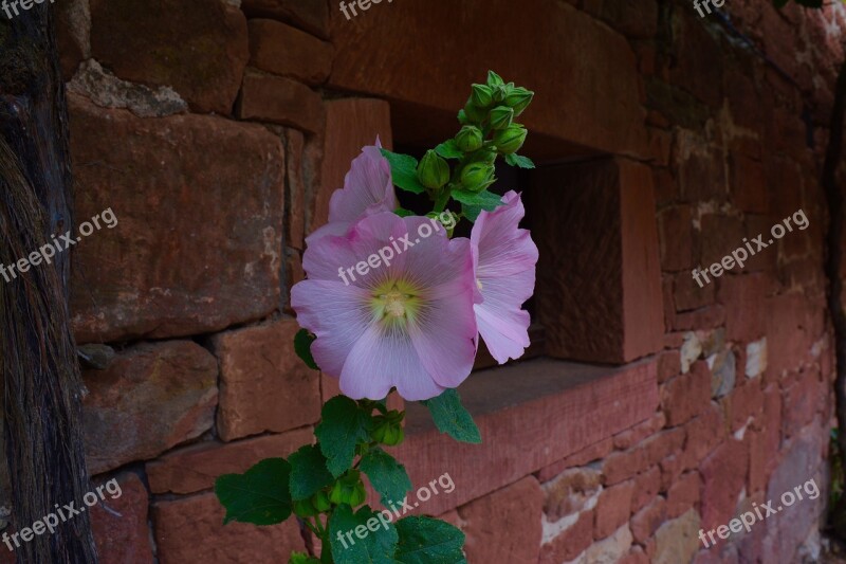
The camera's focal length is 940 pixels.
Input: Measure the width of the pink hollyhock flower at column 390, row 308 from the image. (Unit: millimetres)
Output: 93 mm.
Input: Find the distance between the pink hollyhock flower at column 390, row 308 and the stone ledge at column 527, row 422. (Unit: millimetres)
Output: 556 mm.
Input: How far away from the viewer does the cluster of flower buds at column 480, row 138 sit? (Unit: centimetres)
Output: 49.4 cm.
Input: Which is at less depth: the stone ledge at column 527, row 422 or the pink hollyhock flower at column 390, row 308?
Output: The pink hollyhock flower.
